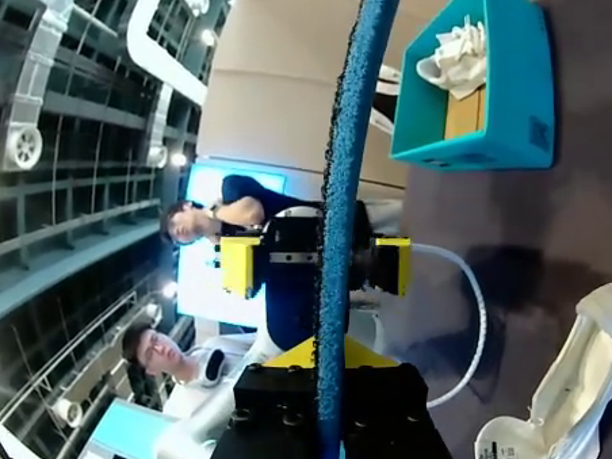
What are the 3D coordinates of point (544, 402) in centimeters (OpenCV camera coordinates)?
(22.2, 16.7, 16.0)

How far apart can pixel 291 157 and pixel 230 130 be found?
0.48 metres

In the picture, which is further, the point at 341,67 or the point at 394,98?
the point at 341,67

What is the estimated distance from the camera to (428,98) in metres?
0.61

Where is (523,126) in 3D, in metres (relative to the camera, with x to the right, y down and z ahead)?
(0.278, -0.137, 0.274)

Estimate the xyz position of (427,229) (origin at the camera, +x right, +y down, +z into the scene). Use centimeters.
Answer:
(31.0, -0.1, 68.8)

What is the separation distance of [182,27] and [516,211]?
668.8 centimetres

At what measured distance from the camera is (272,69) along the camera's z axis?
179.1cm

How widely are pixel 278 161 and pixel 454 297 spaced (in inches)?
64.13

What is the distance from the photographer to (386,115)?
63.42 inches

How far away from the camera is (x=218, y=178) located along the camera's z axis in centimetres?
177.0

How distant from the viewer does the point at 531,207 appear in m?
0.33

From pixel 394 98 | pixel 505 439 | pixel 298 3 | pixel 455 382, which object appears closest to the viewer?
pixel 505 439

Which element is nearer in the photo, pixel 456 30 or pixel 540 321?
pixel 540 321

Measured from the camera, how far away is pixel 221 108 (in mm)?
1842

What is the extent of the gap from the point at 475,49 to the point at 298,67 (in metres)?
1.69

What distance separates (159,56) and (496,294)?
17.044 feet

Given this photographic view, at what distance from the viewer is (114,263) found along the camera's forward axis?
4861 millimetres

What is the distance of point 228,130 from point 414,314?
172.5 centimetres

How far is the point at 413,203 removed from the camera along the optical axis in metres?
0.79

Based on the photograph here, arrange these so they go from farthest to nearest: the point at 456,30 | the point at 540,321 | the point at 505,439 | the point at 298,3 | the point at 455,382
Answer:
the point at 298,3 > the point at 455,382 > the point at 456,30 > the point at 540,321 > the point at 505,439

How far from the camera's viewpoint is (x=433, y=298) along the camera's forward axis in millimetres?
601

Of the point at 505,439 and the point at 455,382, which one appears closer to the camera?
the point at 505,439
